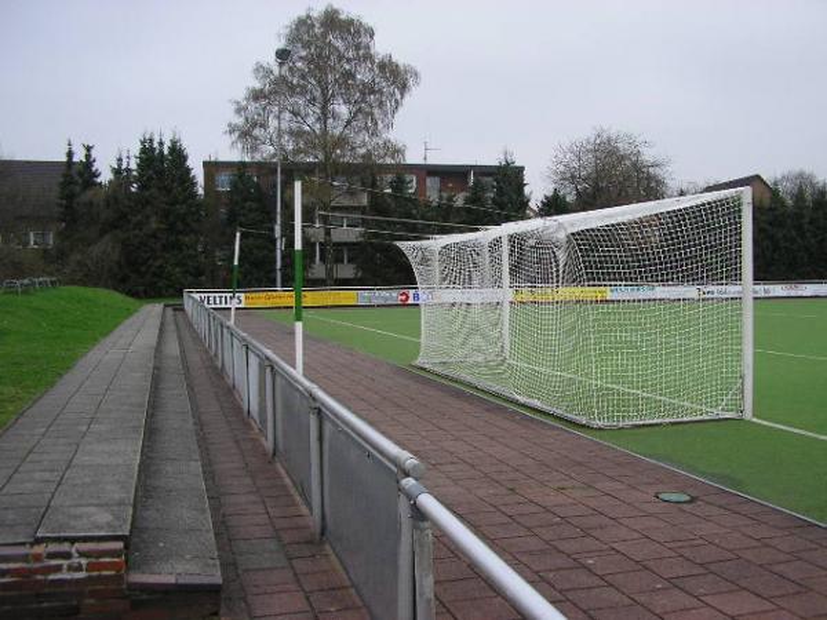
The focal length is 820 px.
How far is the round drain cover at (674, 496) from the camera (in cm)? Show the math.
Edges: (655, 497), (693, 497)
Actual size ≈ 27.9 cm
Apparent size = 693 - 655 = 38 px
Depth = focal length * actual size / apparent size = 820 * 27.9 / 38 = 602.1 cm
